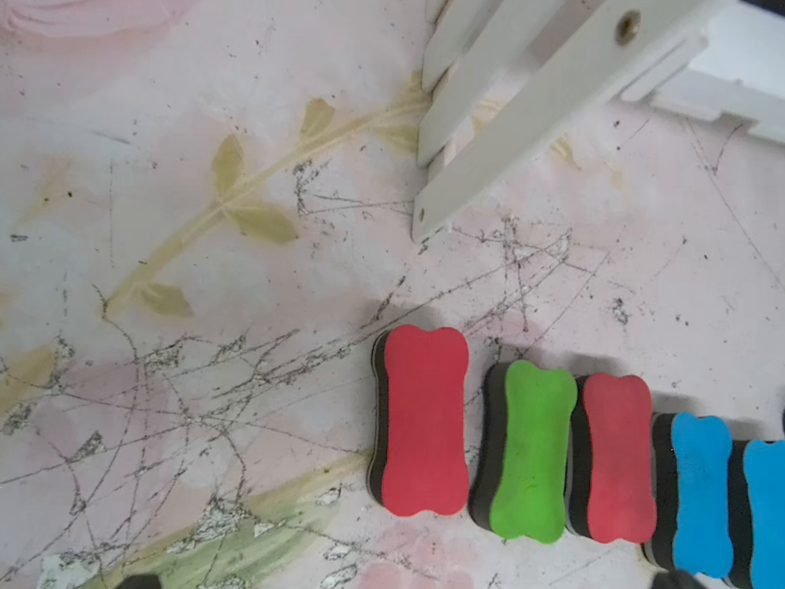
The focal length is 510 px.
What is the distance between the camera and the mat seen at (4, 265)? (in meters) 0.188 meters or so.
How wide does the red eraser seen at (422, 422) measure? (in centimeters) Approximately 3.6 centimeters.
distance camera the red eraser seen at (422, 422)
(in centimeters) 20.9 centimeters.
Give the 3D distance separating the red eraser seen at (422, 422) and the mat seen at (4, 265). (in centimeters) They're about 16.6 centimeters apart.
